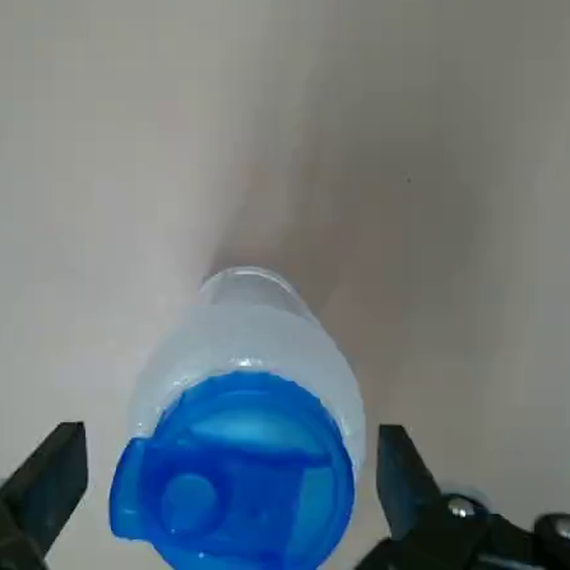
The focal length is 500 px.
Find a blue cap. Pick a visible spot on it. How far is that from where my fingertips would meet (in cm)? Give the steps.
Where the fingertips would meet: pixel (234, 431), depth ~ 15.6 cm
Blue cap: pixel (240, 480), depth ~ 13.7 cm
Ahead = object depth - fingertip depth = 13.7 - 15.6 = -1.9 cm
Right of the fingertips ~ 0.3 cm
Down from the fingertips ~ 0.7 cm
Straight-line distance = sqrt(ahead**2 + right**2 + down**2) = sqrt((-1.9)**2 + 0.3**2 + 0.7**2) = 2.0 cm
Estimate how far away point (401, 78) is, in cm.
35.5
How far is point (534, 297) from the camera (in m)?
0.376
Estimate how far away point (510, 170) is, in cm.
36.6
